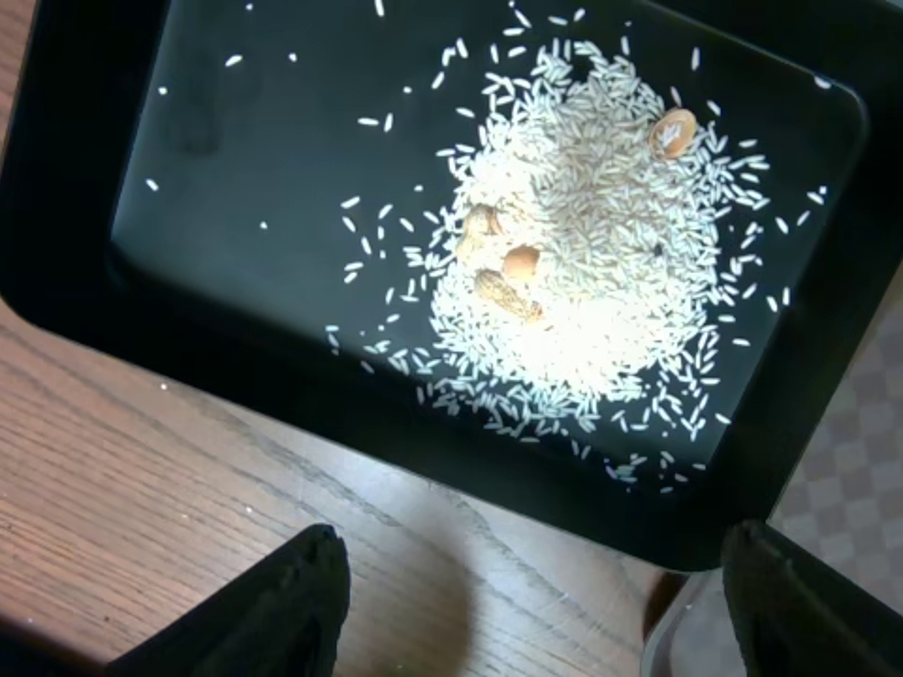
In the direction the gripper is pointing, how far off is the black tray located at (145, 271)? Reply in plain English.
Projected onto the approach axis, the distance from the fingertips to the black tray located at (145, 271) comes to 0.148 meters.
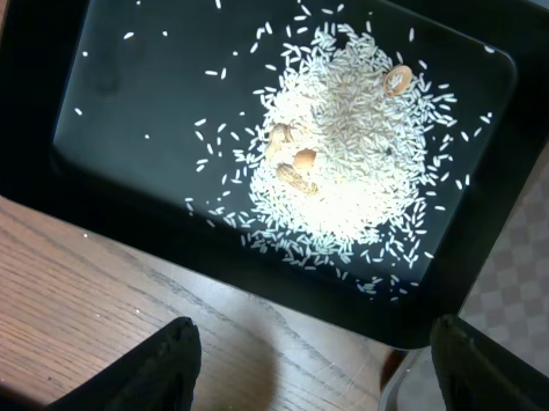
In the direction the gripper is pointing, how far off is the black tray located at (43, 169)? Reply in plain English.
Projected onto the approach axis, the distance from the fingertips to the black tray located at (43, 169) comes to 0.142 meters.
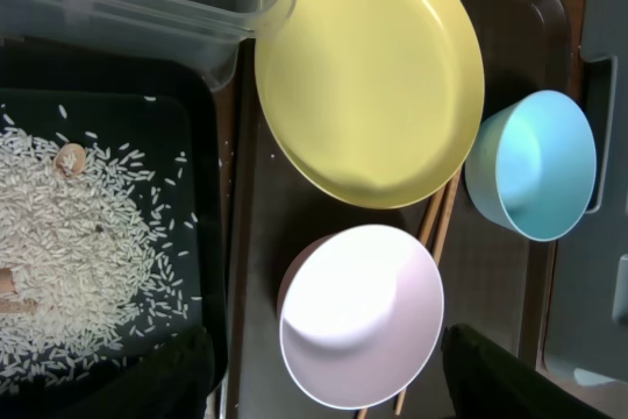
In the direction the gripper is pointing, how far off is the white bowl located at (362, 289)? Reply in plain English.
Projected onto the approach axis, the distance from the fingertips to the white bowl located at (362, 289) comes to 0.159 meters.
